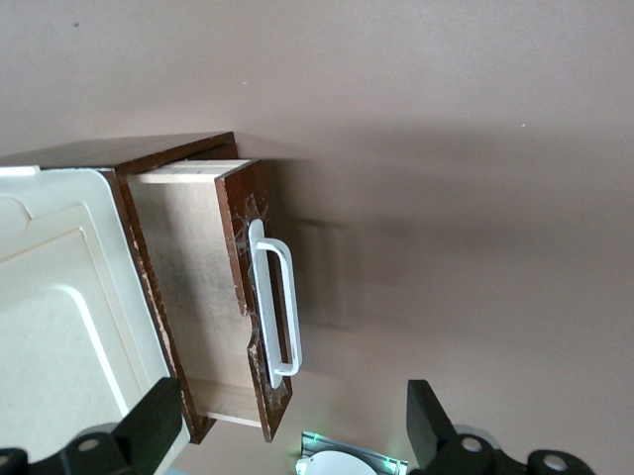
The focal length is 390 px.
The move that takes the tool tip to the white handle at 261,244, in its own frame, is 5 cm left, 1 cm up and 23 cm forward.
